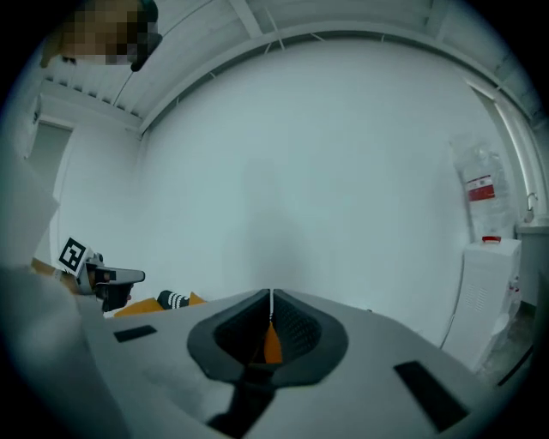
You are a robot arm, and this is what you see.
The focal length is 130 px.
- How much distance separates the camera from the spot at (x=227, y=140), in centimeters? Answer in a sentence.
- The spot at (x=227, y=140) appears at a camera distance of 69.9 centimeters.
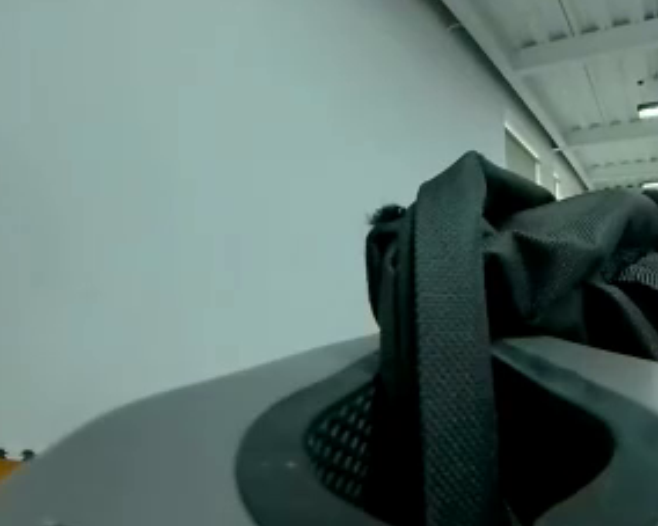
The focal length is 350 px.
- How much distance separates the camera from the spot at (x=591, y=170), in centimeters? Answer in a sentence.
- The spot at (x=591, y=170) appears at a camera distance of 370.7 centimeters.
